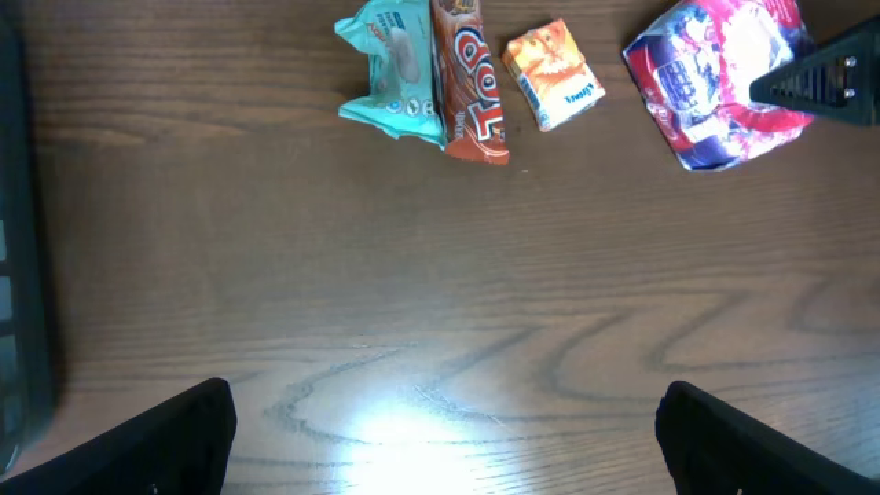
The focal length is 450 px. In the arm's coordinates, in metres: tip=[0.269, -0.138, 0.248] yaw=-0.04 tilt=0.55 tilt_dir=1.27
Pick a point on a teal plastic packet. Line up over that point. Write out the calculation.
Teal plastic packet: pixel (389, 33)
Going straight down, the gripper lands at: (391, 315)
Offset right in the image ≈ -0.006 m
Offset up in the image ≈ 0.202 m
Image right, in the arm's axes = (cos(yaw), sin(yaw)) = (cos(-0.04), sin(-0.04)) = (0.999, -0.040)
Image up, in the arm's axes = (-sin(yaw), cos(yaw)) = (0.040, 0.999)
Move = offset right · image right + offset up · image up = -0.006 · (0.999, -0.040) + 0.202 · (0.040, 0.999) = (0.002, 0.202) m
New position = tip + move = (0.269, -0.138) + (0.002, 0.202) = (0.271, 0.064) m
Distance to move = √(0.002² + 0.202²) = 0.202 m
Lined up before moving (within 0.02 m)? 0.202 ≥ 0.02, so no
